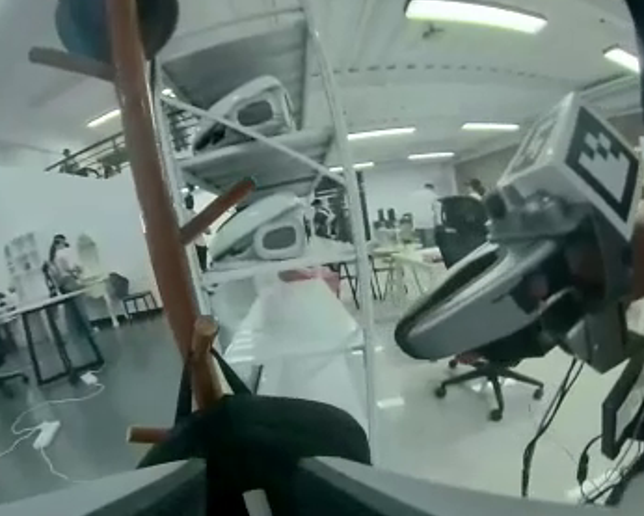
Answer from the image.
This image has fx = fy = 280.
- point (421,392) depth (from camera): 5.6 feet
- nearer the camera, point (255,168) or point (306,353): Point (306,353)
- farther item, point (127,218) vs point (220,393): Point (127,218)
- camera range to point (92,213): 11.7 feet
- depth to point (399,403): 5.3 feet
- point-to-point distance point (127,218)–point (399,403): 14.4 feet
